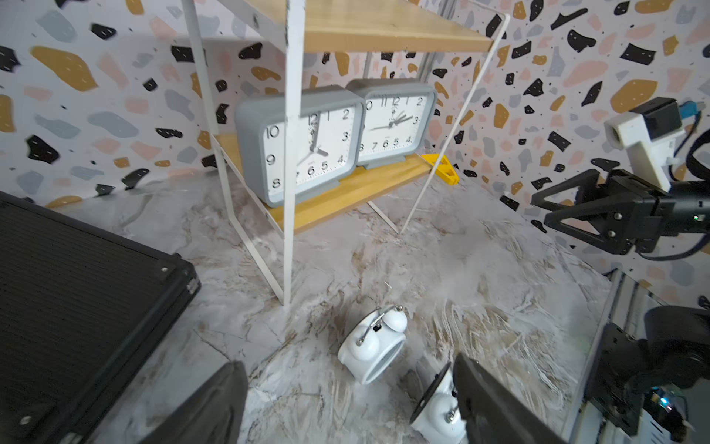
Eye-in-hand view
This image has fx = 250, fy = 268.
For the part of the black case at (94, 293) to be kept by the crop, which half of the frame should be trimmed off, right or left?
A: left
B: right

B: right

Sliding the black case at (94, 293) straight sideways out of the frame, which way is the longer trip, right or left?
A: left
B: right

B: right

